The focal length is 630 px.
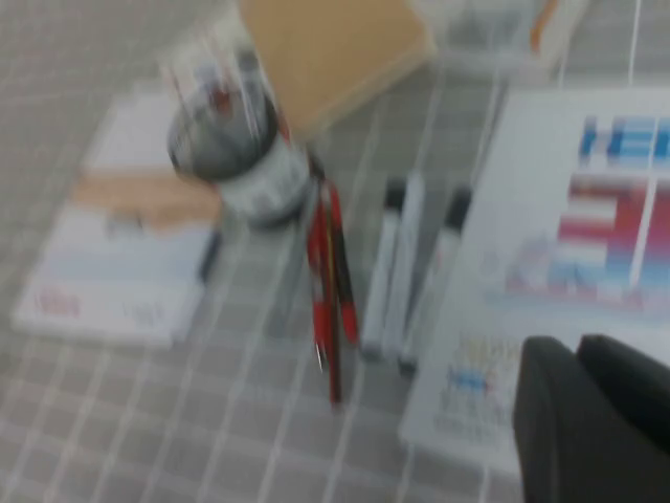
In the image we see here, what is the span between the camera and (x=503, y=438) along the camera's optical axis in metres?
0.373

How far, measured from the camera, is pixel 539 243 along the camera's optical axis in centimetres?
41.7

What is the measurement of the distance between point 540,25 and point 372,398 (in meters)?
0.314

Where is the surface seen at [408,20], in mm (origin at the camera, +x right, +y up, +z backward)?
(68, 197, -527)

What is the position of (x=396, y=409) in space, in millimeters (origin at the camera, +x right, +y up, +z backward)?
(46, -99, -416)

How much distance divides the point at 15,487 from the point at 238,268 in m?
0.268

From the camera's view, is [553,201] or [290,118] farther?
[290,118]

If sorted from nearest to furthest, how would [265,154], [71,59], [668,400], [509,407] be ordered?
[668,400]
[509,407]
[265,154]
[71,59]

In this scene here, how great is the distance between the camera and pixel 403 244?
0.459m

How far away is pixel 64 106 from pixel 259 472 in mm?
565

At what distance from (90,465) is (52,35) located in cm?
65.0

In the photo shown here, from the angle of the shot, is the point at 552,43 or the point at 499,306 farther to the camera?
the point at 552,43

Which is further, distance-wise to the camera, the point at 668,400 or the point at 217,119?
the point at 217,119

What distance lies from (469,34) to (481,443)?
0.333 m

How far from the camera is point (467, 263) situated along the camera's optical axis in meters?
0.433

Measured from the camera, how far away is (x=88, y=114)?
2.493 feet

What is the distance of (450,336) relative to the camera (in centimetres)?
41.4

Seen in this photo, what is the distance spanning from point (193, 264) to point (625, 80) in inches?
14.66

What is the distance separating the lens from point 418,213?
0.472m

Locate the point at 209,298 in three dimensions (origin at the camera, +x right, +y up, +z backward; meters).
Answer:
(-0.099, -0.034, -0.537)

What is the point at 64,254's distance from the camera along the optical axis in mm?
656

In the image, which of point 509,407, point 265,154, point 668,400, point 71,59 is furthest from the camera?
point 71,59

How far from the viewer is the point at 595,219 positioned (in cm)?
40.8
